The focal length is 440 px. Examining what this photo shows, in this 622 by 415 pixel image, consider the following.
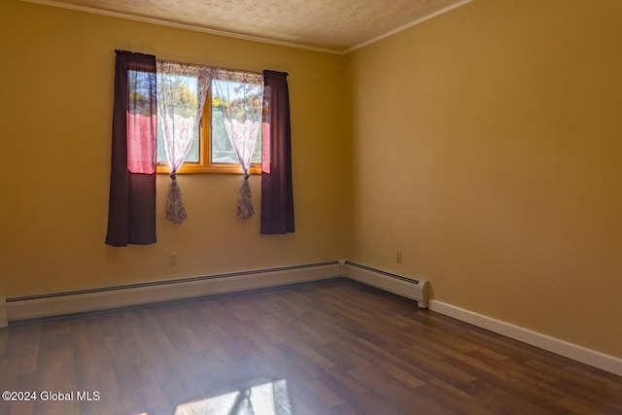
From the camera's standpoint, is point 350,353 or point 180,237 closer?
point 350,353

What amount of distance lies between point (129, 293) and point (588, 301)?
3398 millimetres

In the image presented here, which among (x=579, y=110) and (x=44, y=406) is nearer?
(x=44, y=406)

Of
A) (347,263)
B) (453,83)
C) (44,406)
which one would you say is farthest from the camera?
(347,263)

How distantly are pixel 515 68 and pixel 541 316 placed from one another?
5.52 ft

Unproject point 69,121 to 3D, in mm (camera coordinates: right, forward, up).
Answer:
(-1948, 3537, 690)

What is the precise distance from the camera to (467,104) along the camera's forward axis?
11.1ft

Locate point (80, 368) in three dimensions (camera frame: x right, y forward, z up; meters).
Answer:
(-1.35, 2.56, -0.94)

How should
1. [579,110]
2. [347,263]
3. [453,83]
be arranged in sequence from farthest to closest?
[347,263], [453,83], [579,110]

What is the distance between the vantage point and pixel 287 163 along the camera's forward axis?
4.44m

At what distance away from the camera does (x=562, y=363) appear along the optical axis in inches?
105

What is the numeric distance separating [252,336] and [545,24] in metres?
2.85

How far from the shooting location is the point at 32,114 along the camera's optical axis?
3.41 m

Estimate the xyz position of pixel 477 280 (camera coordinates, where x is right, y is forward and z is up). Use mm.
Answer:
(1267, 3334, -554)

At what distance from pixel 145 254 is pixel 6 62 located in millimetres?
1812

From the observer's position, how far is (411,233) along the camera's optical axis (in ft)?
13.0

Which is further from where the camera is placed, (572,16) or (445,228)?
(445,228)

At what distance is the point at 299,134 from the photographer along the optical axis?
4.61 meters

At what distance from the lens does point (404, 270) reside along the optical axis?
13.3 ft

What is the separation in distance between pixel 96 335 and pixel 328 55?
11.5 feet

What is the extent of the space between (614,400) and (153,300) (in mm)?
3342

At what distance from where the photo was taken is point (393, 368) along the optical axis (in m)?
2.57

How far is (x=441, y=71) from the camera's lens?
3602 mm
